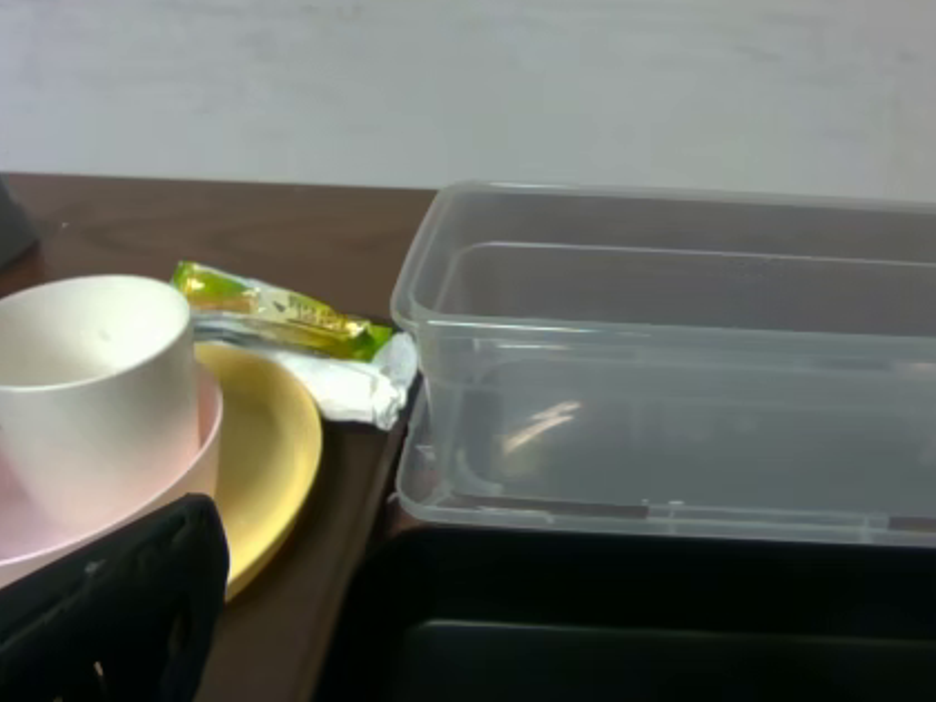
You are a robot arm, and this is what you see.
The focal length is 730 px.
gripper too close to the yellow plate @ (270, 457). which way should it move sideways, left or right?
Right
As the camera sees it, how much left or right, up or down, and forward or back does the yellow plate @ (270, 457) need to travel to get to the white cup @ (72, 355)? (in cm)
Left by 6.3 cm / up by 4.7 cm / back by 3.4 cm
